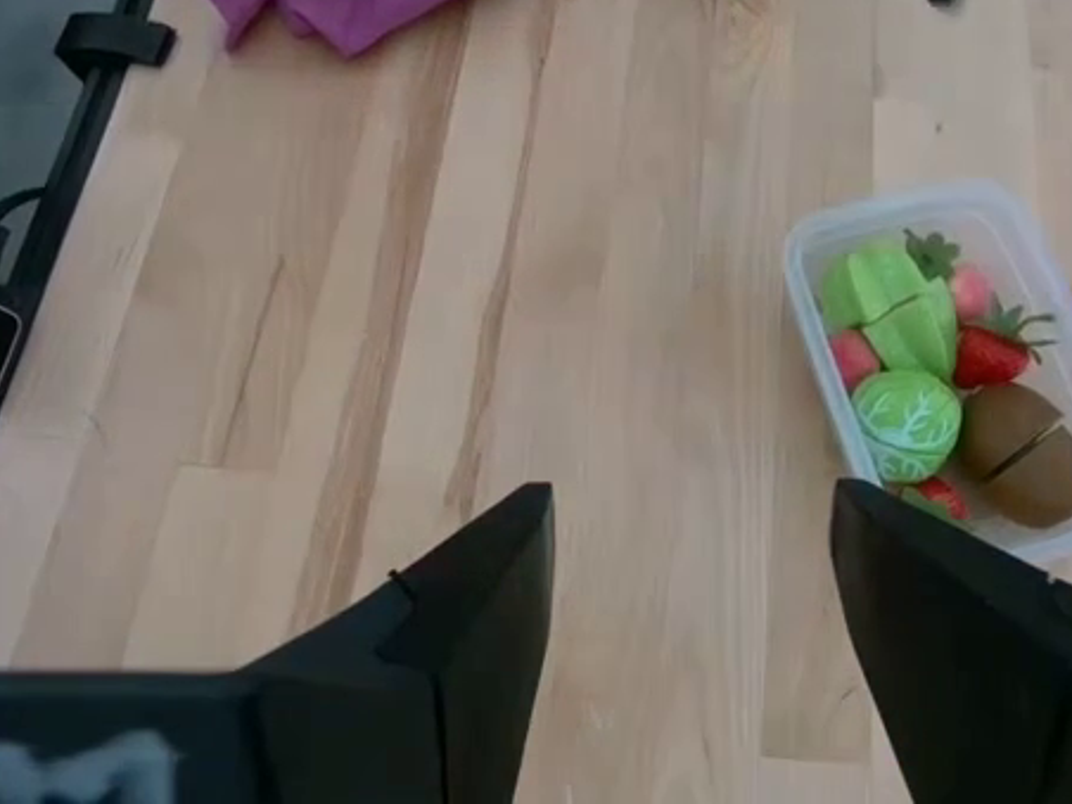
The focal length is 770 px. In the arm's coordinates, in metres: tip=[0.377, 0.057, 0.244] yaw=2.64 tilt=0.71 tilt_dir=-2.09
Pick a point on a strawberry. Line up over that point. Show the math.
Strawberry: pixel (997, 354)
Going straight down, the gripper lands at: (634, 616)
Gap right in the image: about 0.166 m
Gap up in the image: about 0.113 m
Image right, in the arm's axes = (cos(yaw), sin(yaw)) = (cos(2.64), sin(2.64)) = (-0.877, 0.481)
Image up, in the arm's axes = (-sin(yaw), cos(yaw)) = (-0.481, -0.877)
Move = gap right * image right + gap up * image up = 0.166 * (-0.877, 0.481) + 0.113 * (-0.481, -0.877) = (-0.200, -0.019) m
New position = tip + move = (0.377, 0.057) + (-0.200, -0.019) = (0.177, 0.038) m
Distance to move = sqrt((-0.200)^2 + (-0.019)^2) = 0.201 m
Lined up already (within 0.02 m)? 0.201 >= 0.02, so no
